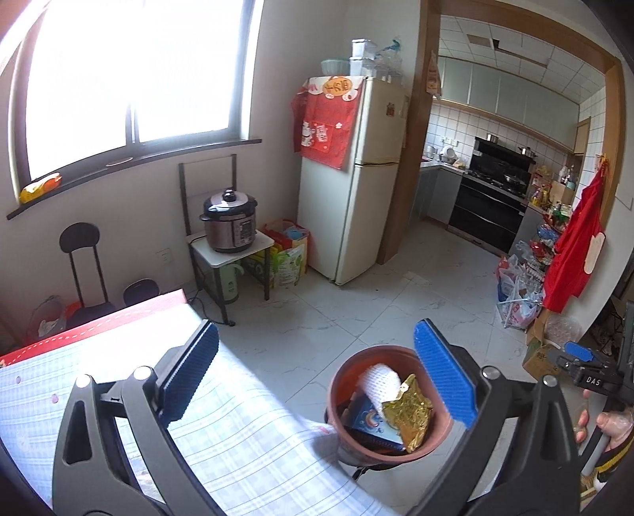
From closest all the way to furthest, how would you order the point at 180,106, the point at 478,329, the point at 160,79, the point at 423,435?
the point at 423,435
the point at 160,79
the point at 180,106
the point at 478,329

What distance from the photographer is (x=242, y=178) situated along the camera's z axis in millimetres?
1424

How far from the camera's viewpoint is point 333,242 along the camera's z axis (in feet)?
5.227

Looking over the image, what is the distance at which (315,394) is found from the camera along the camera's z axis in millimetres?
1033

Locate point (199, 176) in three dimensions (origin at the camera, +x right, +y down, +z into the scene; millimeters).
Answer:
(-658, -455, 1199)

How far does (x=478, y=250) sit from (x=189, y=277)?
2.982 metres

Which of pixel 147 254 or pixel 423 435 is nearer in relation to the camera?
pixel 423 435

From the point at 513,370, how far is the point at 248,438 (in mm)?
1730

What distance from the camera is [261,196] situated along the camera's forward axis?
1.595 meters

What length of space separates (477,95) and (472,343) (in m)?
2.832

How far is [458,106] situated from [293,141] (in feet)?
8.185

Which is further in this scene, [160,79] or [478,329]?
[478,329]

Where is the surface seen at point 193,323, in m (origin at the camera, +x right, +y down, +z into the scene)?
(-0.249, 0.133, 0.436)

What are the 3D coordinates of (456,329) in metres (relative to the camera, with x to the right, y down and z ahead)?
(0.965, 0.499, 1.444)

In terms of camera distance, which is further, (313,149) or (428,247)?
(428,247)

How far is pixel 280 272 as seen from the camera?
1567 millimetres

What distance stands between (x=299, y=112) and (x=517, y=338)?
2.293 metres

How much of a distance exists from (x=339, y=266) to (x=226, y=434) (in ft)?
4.600

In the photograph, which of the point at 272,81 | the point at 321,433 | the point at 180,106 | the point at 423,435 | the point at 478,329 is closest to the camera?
the point at 321,433

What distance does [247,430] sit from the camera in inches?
10.65

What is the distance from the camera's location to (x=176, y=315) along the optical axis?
447mm

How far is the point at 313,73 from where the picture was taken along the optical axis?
1.347m

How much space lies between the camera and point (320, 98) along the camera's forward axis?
123.3 cm
